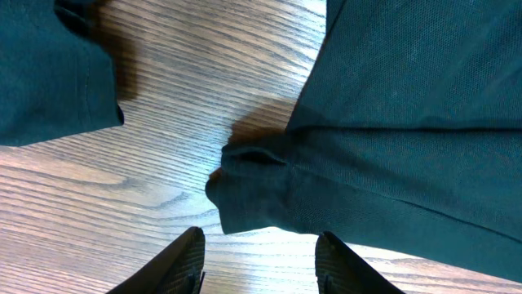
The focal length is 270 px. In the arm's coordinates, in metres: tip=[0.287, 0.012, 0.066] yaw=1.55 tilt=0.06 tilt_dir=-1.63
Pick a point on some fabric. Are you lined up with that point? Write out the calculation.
Fabric: pixel (388, 170)
Where the gripper would land: (267, 159)
Offset right in the picture ≈ 0.069 m
Offset up in the picture ≈ -0.004 m
Picture right, in the arm's axes = (cos(yaw), sin(yaw)) = (cos(1.55), sin(1.55)) = (0.021, 1.000)
Picture up, in the arm's axes = (-sin(yaw), cos(yaw)) = (-1.000, 0.021)
Move = offset right × picture right + offset up × picture up = 0.069 × (0.021, 1.000) + (-0.004) × (-1.000, 0.021) = (0.005, 0.069) m
Target = tip + move = (0.287, 0.012) + (0.005, 0.069) = (0.292, 0.081) m
Length of the move = √(0.005² + 0.069²) = 0.069 m
Lined up (within 0.02 m)? 0.069 ≥ 0.02, so no
